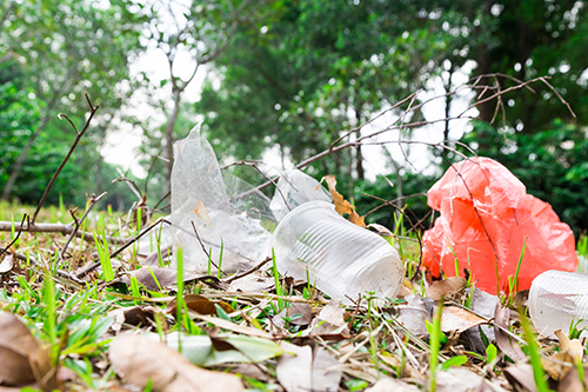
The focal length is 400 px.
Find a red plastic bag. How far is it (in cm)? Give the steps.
Position in the image: (493, 228)
Edges: (428, 198), (576, 266)
Apparent size = √((576 - 428)² + (266 - 198)²) = 163 px
True size ≈ 16.9 cm
Distance from the camera = focal length × true size / apparent size = 400 × 16.9 / 163 = 41.5 cm
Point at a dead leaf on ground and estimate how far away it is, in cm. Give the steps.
Position in the image: (221, 349)
Edges: (146, 336), (282, 352)
Apparent size = √((282 - 146)² + (352 - 336)²) = 137 px
True size ≈ 7.2 cm
Distance from the camera = focal length × true size / apparent size = 400 × 7.2 / 137 = 21.0 cm
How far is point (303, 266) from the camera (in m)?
0.365
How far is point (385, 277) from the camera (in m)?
0.339
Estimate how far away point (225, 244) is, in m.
0.403
